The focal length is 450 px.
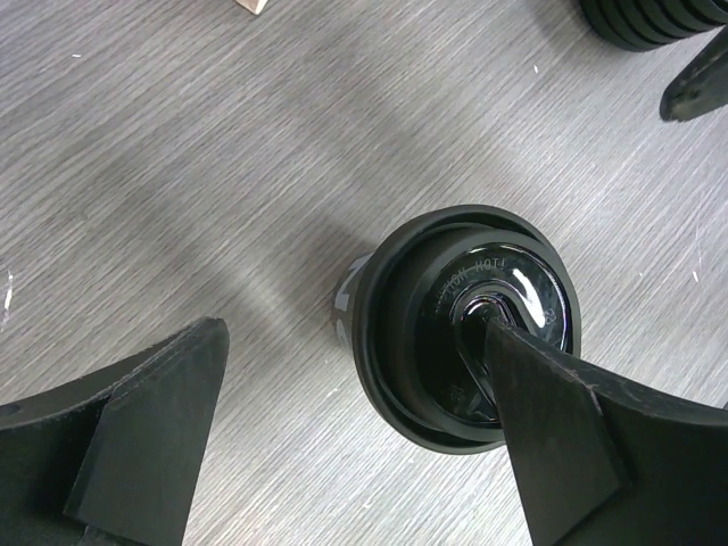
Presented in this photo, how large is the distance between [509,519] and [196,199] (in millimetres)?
264

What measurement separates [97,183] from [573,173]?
0.274 m

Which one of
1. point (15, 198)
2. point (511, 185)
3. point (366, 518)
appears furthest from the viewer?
point (511, 185)

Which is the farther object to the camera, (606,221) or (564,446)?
(606,221)

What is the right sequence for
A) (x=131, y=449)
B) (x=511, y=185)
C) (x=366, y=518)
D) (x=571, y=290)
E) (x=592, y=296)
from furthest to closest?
1. (x=592, y=296)
2. (x=511, y=185)
3. (x=366, y=518)
4. (x=571, y=290)
5. (x=131, y=449)

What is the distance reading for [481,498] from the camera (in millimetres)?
272

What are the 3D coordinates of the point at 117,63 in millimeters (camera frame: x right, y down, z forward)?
(-115, -98, 205)

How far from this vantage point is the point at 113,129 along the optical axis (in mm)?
204

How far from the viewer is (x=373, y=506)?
24.9 centimetres

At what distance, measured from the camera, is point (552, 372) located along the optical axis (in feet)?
0.326

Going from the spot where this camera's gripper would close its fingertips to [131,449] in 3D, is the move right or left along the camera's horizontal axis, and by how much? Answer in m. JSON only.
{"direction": "left", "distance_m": 0.043}

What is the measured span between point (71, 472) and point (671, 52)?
408mm

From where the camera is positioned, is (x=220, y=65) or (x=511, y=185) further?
(x=511, y=185)

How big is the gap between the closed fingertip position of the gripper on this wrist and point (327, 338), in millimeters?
93

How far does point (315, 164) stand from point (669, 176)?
0.846 feet

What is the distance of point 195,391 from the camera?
0.121 metres

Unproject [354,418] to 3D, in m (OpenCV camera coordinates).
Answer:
(-0.006, 0.078, 0.245)

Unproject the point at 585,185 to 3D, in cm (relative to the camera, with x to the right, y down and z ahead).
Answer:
(14.5, -5.9, 29.3)

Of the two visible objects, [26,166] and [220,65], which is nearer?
[26,166]

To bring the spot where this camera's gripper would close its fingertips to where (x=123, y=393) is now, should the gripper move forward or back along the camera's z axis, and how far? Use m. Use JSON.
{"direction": "back", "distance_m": 0.064}

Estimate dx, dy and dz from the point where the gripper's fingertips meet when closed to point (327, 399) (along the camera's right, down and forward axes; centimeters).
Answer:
(-1.7, 4.9, 9.0)

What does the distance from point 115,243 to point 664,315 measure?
0.352m

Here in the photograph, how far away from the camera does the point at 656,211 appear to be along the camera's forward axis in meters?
0.313

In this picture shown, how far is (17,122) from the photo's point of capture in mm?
193

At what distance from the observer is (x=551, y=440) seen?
0.327 feet

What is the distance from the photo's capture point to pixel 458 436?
0.142m

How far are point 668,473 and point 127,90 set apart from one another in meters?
0.239
